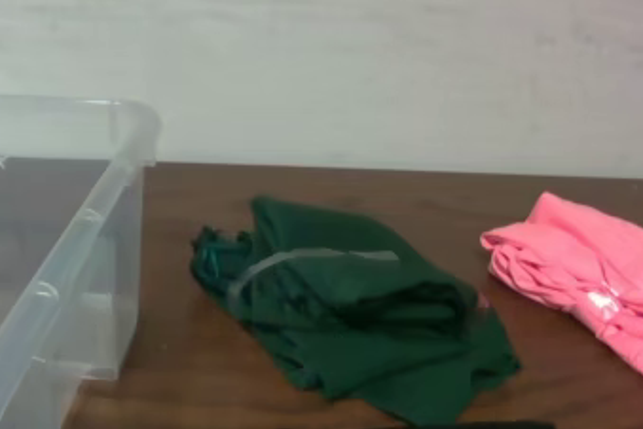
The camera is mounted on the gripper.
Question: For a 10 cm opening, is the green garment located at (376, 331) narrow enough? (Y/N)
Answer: N

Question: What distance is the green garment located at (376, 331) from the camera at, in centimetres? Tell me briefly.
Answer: Somewhere near 35.1 cm.

